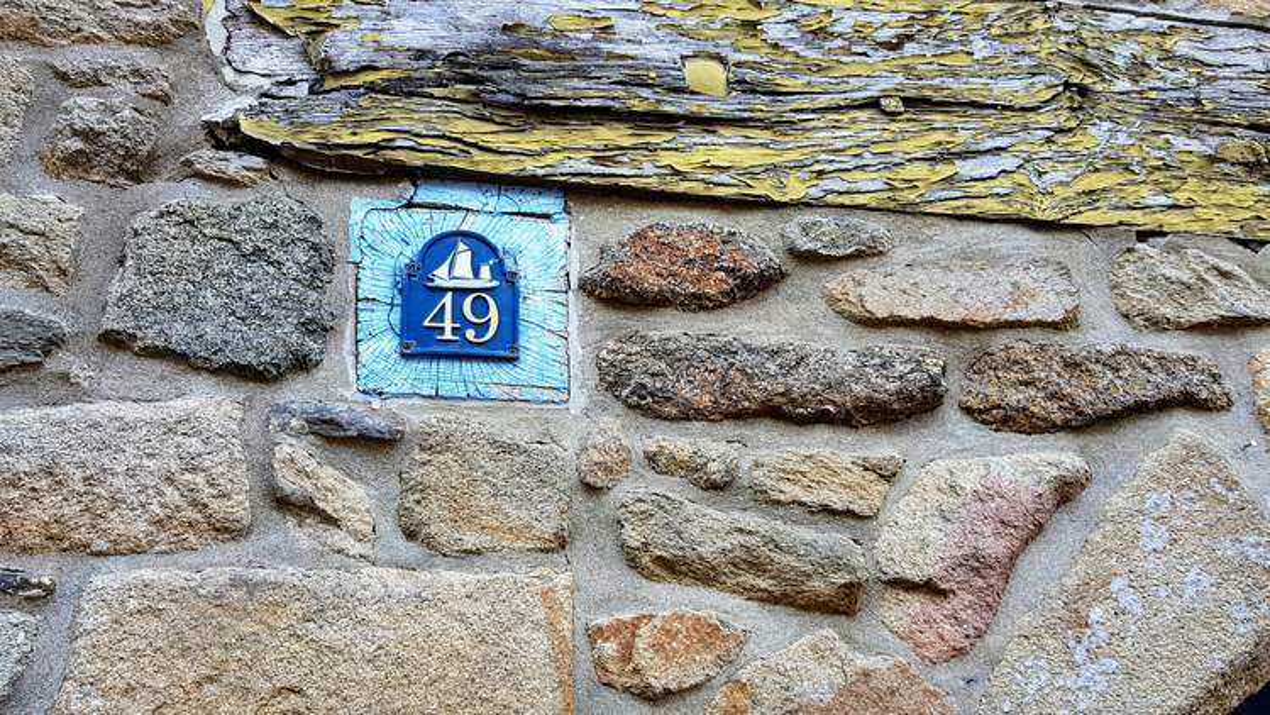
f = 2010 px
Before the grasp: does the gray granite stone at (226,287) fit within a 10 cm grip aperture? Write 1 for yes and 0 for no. 0
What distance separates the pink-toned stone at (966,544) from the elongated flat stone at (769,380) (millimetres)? Approximately 252 mm.
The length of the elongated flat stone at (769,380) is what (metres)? I make the elongated flat stone at (769,380) about 0.343 m.
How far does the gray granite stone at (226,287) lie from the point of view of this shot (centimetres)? Maybe 192.7 cm.
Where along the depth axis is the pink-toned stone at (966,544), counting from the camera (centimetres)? Looks like 196.2 cm.
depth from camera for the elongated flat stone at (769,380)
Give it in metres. Around 2.005 m.
